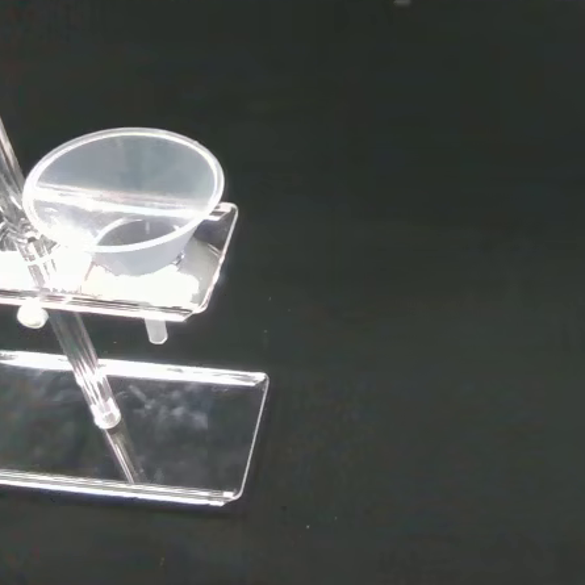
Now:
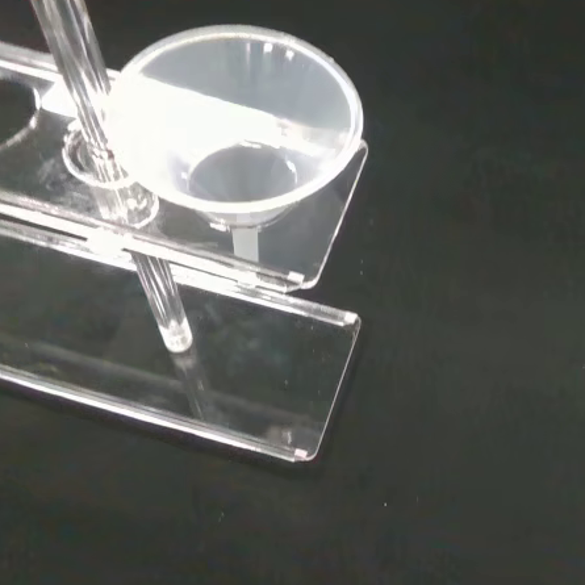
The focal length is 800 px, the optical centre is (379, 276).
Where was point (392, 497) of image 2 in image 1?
[311, 518]
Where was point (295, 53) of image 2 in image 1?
[166, 141]
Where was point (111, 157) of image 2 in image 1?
[32, 240]
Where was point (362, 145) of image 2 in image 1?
[231, 206]
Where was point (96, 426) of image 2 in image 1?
[41, 503]
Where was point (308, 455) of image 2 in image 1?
[234, 495]
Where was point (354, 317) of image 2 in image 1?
[262, 375]
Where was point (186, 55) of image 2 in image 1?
[81, 156]
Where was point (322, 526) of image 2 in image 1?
[252, 552]
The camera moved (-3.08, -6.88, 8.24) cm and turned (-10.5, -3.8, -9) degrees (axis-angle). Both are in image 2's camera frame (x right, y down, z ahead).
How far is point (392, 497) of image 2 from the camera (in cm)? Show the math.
Same point in image 1: (311, 518)
Lens distortion: small
Corrected for the turn = (311, 518) rotated by (10.5, 3.8, 9) degrees = (341, 356)
Disparity in y = 356 − 497 = -141 px
Pixels from centre = 356 − 276 = 80 px
Depth = (focal length × move down − pixels from centre × move ahead) / disparity = (800 × (-6.88) − 80 × 8.24) / (-141) = (-5504 − 659.2) / (-141) = -6163.2 / (-141) = 43.7 cm
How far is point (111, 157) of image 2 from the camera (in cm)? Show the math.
Same point in image 1: (32, 240)
Lens distortion: small
Corrected for the turn = (32, 240) rotated by (10.5, 3.8, 9) degrees = (105, 43)
Disparity in y = 43 − 157 = -114 px
Pixels from centre = 43 − 276 = -233 px
Depth = (focal length × move down − pixels from centre × move ahead) / disparity = (800 × (-6.88) − (-233) × 8.24) / (-114) = (-5504 − (-1919.92)) / (-114) = -3584.08 / (-114) = 31.4 cm
